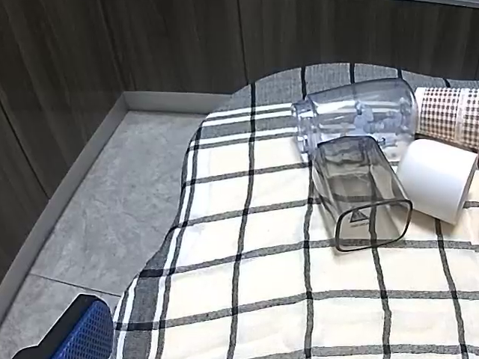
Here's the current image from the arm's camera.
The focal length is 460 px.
Query: In the robot's view, is the white cup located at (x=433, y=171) narrower than 1.7 in?
Result: No
Query: Would the white cup have to shift to the right or to the left to be centred horizontally in the shot?
Result: Left
